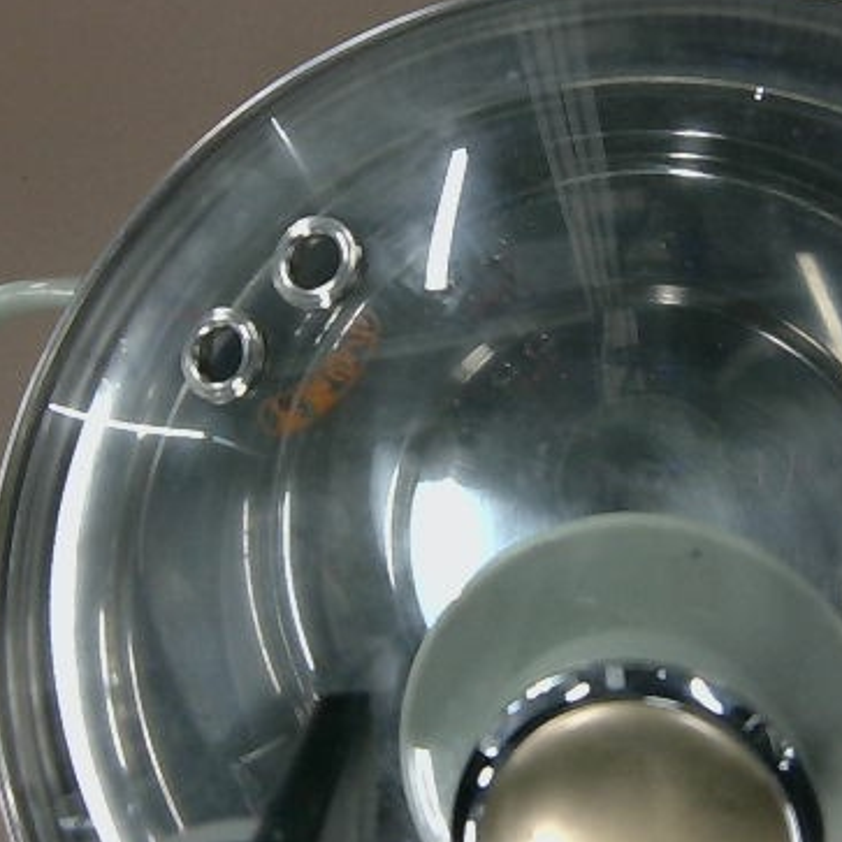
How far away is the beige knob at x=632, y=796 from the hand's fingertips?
Approximately 2.6 centimetres
